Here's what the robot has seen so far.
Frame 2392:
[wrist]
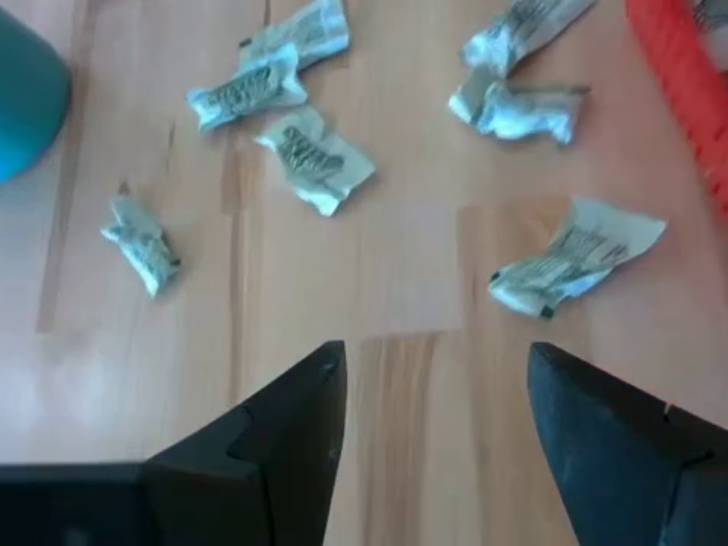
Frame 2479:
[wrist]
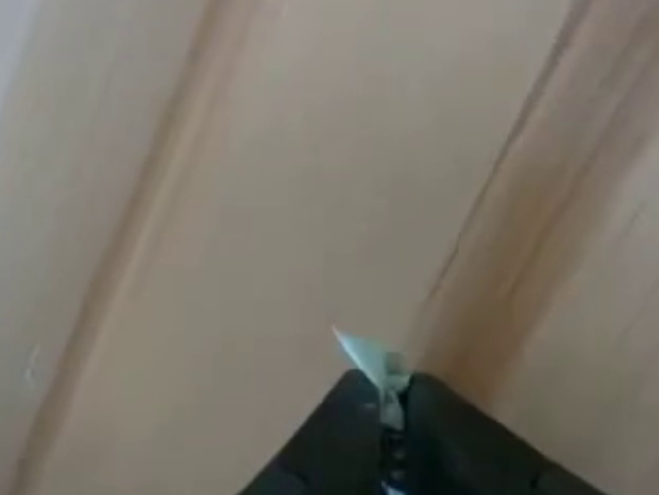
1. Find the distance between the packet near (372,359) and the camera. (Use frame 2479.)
Its depth is about 11.3 cm.
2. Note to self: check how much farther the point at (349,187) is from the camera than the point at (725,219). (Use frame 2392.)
Depth difference is 5.5 cm.
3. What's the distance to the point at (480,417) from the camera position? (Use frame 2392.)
The depth is 17.1 cm.
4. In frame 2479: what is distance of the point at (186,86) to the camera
The depth is 11.9 cm.
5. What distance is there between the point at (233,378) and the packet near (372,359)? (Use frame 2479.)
I'd say 2.6 cm.
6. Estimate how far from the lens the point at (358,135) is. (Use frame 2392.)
Estimated at 21.9 cm.
